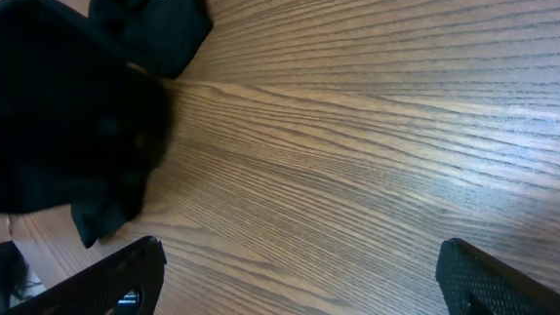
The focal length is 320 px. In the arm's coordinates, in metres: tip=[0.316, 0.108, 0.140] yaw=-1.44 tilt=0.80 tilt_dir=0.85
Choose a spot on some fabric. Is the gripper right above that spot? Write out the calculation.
Fabric: pixel (159, 26)
Going straight down, the gripper lands at: (424, 213)
Error right in the image ≈ -0.331 m
Error up in the image ≈ 0.230 m
Image right, in the arm's axes = (cos(yaw), sin(yaw)) = (cos(-1.44), sin(-1.44)) = (0.130, -0.991)
Image up, in the arm's axes = (-sin(yaw), cos(yaw)) = (0.991, 0.130)
Move = error right * image right + error up * image up = -0.331 * (0.130, -0.991) + 0.230 * (0.991, 0.130) = (0.185, 0.358) m
Goal = tip + move = (0.316, 0.108) + (0.185, 0.358) = (0.501, 0.466) m
Length of the move = sqrt(0.185^2 + 0.358^2) = 0.403 m
Lined up (within 0.02 m)? 0.403 >= 0.02, so no
